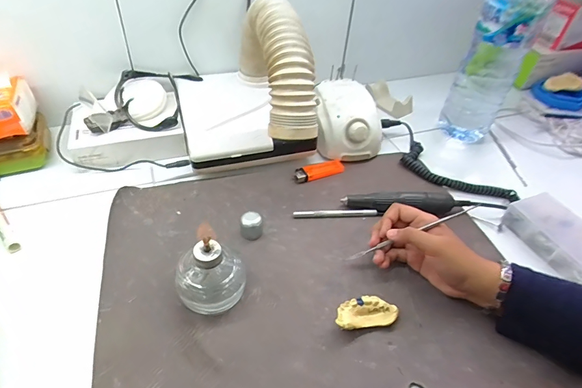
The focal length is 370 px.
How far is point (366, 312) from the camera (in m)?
0.384
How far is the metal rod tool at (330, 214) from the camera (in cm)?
50.7
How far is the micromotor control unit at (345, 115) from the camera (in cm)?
61.5
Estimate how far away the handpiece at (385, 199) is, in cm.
51.4
